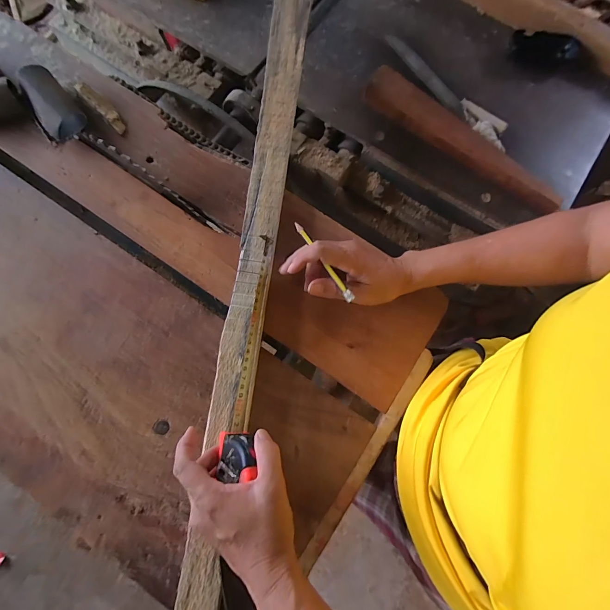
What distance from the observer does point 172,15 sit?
59.7 cm

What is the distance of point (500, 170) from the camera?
50.7 centimetres

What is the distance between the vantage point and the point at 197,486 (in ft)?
0.905

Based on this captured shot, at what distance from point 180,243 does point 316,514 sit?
1.218 feet

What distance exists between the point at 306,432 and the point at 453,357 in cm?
19.8

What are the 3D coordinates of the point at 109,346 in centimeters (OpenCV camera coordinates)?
(-24.0, 5.1, 39.8)

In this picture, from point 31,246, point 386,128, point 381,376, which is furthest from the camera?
point 386,128

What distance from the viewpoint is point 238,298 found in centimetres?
39.4

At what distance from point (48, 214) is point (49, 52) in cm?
27.5

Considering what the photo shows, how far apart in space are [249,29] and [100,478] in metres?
0.752

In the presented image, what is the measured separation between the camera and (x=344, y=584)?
1.125 meters

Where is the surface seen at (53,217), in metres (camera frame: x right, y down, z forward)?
(-0.342, -0.119, 0.441)

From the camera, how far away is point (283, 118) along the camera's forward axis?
451 millimetres

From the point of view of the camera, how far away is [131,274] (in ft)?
1.386

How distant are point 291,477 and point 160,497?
0.491 ft

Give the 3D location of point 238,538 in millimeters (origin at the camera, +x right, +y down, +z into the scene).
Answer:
(-54, 188, 261)

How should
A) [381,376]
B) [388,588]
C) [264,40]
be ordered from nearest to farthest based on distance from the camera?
1. [381,376]
2. [264,40]
3. [388,588]

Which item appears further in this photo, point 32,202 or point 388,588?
point 388,588

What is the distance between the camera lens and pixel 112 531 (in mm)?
356

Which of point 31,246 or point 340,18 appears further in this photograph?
point 340,18

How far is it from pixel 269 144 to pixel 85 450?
0.442m

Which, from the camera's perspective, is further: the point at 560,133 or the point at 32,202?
the point at 560,133

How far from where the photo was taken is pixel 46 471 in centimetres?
36.8
